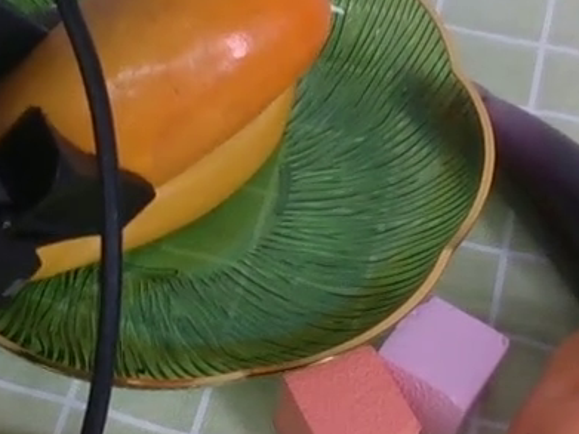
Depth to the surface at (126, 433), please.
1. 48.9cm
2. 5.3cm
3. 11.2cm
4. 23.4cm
1.
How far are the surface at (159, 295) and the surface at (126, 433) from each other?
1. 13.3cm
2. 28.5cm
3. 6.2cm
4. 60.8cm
3.
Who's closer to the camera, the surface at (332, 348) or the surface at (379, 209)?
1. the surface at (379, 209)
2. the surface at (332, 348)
2.
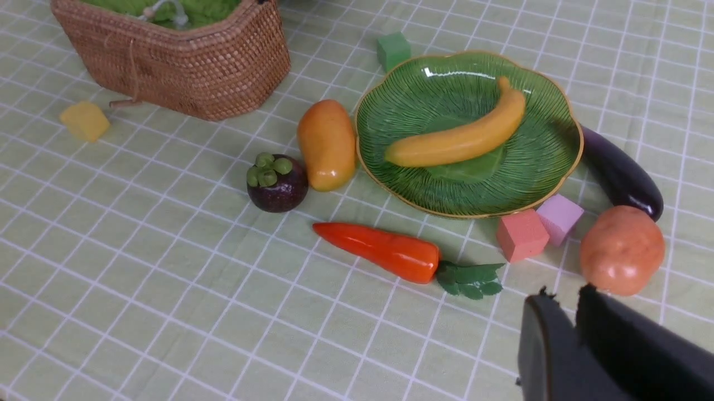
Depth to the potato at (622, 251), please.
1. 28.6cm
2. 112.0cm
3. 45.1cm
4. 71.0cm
3.
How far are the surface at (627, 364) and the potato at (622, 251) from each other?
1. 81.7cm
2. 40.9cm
2.
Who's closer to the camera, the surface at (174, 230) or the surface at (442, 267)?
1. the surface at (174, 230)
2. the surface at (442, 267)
2.
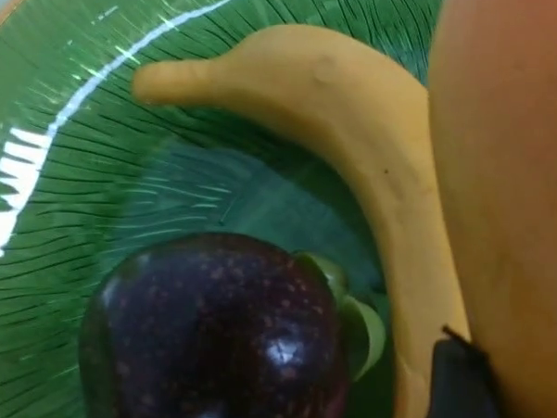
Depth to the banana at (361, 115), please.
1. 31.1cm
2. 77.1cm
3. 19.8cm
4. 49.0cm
3.
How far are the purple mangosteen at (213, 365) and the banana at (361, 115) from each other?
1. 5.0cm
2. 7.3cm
2.
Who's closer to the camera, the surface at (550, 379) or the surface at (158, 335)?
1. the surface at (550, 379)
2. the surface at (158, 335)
1.
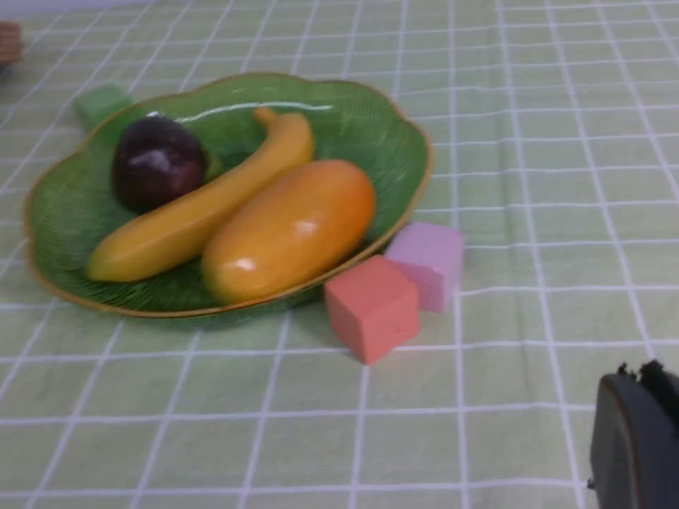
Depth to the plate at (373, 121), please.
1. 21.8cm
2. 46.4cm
2.
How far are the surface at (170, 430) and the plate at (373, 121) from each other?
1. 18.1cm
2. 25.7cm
2.
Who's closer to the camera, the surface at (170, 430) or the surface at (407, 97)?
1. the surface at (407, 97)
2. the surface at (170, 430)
2.
